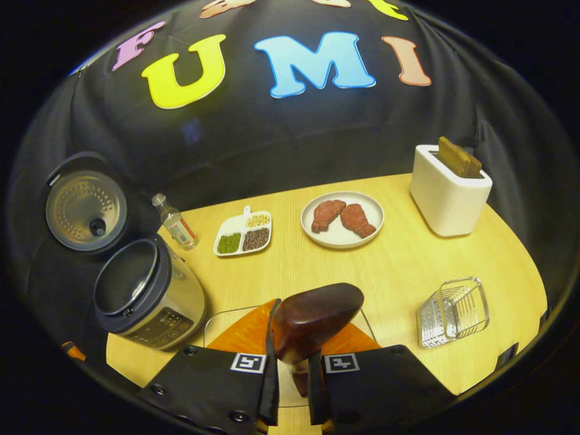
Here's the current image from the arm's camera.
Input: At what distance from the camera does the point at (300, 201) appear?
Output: The camera is 60.6 centimetres from the point at (300, 201).
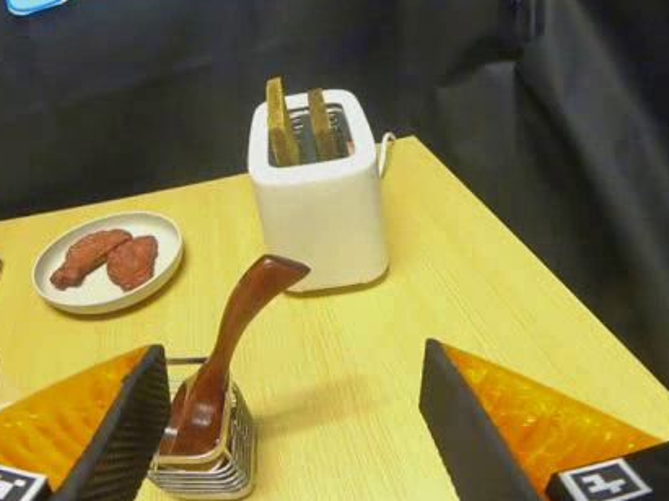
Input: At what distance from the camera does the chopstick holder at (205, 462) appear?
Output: The camera is 30.3 centimetres from the chopstick holder at (205, 462).
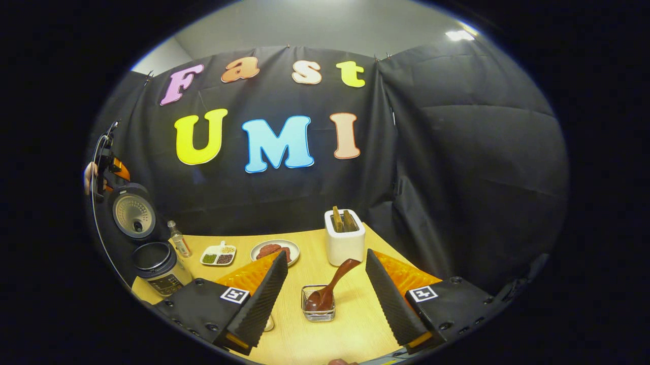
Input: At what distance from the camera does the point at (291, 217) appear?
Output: The camera is 86.3 centimetres from the point at (291, 217).
